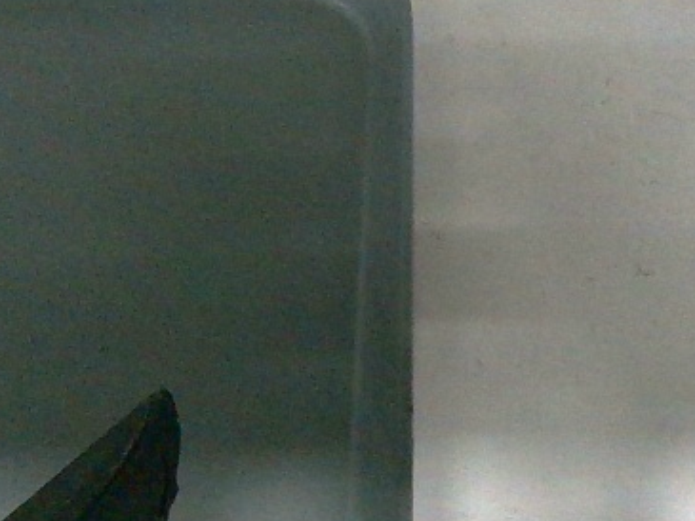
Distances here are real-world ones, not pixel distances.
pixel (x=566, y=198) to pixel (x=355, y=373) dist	5.4 centimeters.
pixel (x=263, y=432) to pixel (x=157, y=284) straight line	3.5 centimeters.
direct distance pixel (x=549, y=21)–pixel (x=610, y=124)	3.1 centimeters.
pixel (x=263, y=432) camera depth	12.2 centimeters.
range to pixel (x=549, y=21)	16.8 centimeters.
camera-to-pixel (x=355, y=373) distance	12.7 centimeters.
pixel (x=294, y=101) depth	15.7 centimeters.
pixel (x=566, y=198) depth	14.4 centimeters.
